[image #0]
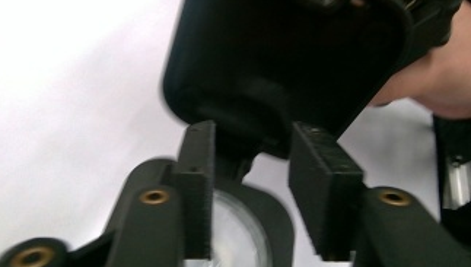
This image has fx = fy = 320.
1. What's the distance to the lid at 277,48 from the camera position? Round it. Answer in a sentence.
The camera is 11 centimeters from the lid at 277,48.
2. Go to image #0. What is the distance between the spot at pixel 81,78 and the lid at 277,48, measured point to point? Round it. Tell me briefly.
Straight line: 18 centimeters.
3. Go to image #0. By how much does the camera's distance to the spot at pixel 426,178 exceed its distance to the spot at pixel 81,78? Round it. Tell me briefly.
Looks like 6 centimeters.
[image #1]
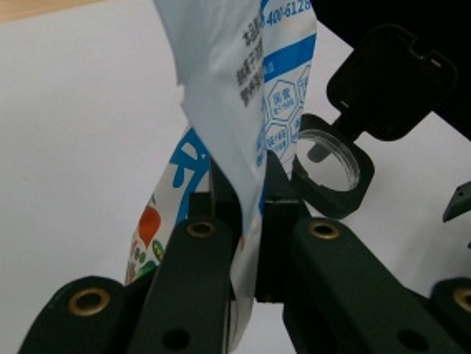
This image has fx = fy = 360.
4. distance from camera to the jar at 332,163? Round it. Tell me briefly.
Roughly 30 centimeters.
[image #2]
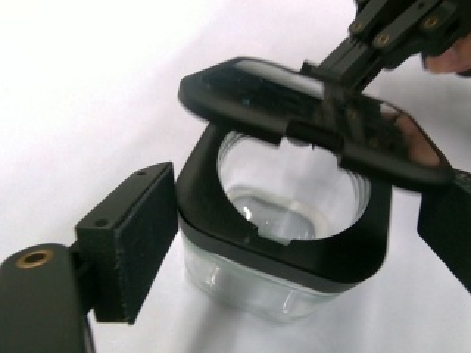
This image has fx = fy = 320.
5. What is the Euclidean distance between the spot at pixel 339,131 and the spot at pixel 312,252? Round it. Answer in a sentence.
It comes to 4 centimeters.
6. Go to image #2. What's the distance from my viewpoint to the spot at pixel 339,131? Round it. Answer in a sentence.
That's 9 centimeters.
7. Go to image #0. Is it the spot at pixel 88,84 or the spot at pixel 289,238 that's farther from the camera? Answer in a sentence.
It would be the spot at pixel 88,84.
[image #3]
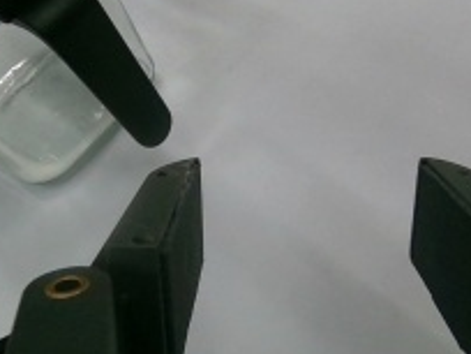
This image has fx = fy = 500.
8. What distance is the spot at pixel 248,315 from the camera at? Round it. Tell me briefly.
15 centimeters or so.
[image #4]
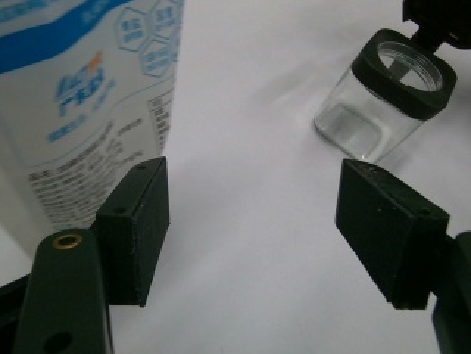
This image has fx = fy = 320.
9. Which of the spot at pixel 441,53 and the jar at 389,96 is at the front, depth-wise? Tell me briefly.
The jar at 389,96, I think.
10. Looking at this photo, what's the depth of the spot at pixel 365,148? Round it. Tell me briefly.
Somewhere near 28 centimeters.
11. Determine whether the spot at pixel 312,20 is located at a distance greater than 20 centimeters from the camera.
yes
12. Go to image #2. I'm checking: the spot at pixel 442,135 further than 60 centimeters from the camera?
no
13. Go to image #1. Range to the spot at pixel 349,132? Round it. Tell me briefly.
Depth: 31 centimeters.
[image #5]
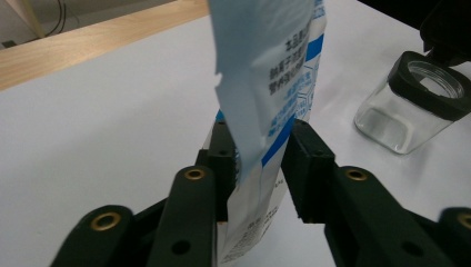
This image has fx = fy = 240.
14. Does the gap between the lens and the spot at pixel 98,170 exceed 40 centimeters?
no
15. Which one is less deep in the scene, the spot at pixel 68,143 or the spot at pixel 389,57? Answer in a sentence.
The spot at pixel 68,143 is closest.
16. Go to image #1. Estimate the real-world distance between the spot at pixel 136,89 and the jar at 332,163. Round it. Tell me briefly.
Looks like 20 centimeters.
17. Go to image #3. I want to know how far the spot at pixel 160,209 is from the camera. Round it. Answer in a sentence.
I'd say 8 centimeters.
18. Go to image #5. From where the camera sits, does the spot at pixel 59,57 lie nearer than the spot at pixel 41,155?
no
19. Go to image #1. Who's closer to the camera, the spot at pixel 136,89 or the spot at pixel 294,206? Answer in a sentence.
The spot at pixel 294,206 is closer.
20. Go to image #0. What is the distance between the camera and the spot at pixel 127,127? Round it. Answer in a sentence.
I'd say 22 centimeters.
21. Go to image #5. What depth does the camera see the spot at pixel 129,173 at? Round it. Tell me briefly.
Roughly 21 centimeters from the viewpoint.
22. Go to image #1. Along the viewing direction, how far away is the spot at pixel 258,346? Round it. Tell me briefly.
26 centimeters.
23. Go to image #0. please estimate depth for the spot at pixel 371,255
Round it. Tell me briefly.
7 centimeters from the camera.
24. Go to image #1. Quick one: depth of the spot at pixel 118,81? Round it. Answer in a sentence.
I'd say 35 centimeters.
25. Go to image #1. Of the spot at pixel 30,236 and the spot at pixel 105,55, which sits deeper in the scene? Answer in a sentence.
It would be the spot at pixel 105,55.
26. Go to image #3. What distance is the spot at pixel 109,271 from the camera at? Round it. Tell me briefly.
7 centimeters or so.
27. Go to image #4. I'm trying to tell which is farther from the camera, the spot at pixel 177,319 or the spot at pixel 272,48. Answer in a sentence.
The farther one is the spot at pixel 272,48.
